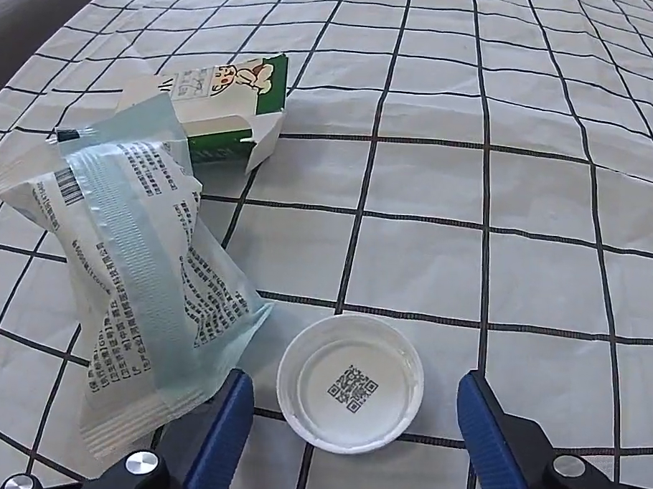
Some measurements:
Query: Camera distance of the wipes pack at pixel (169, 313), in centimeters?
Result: 11.5
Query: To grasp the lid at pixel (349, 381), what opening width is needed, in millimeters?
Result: 42
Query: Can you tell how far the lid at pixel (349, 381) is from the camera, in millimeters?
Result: 128
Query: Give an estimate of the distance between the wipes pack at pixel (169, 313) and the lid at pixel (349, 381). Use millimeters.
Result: 56
